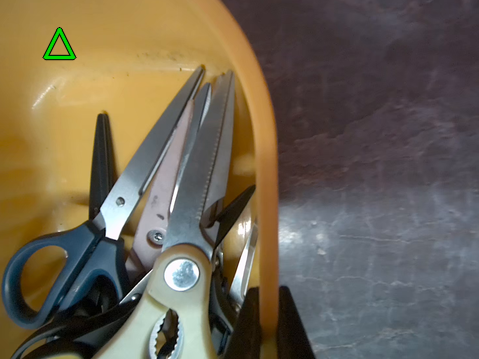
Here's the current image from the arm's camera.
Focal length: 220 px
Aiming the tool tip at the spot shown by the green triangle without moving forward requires 0.113 metres left and 0.095 metres up.
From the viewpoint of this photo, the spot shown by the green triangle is 0.118 metres away.
